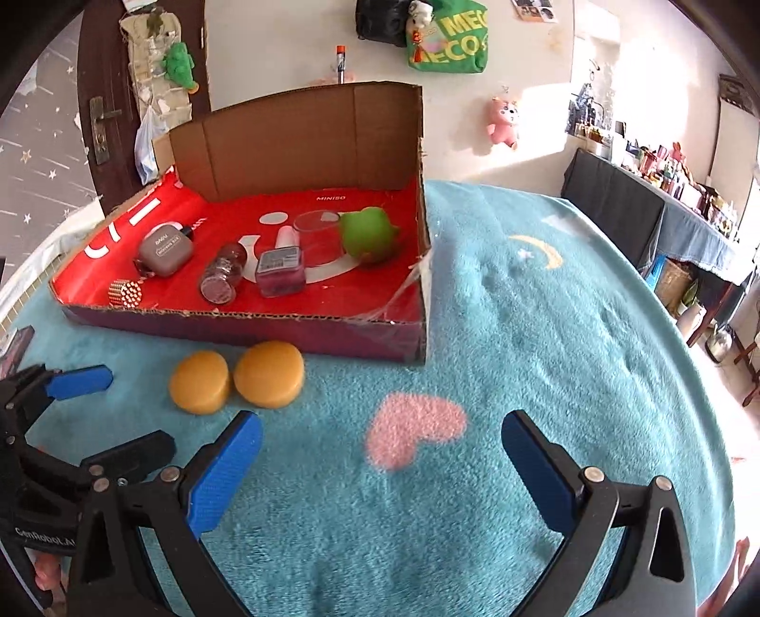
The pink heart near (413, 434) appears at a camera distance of 13.1 centimeters.
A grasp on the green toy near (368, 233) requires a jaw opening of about 4.5 centimeters.
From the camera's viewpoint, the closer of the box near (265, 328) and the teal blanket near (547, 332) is the box.
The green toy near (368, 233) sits 20.2 centimeters from the camera.
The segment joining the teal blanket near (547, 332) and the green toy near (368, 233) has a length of 14.4 centimeters.
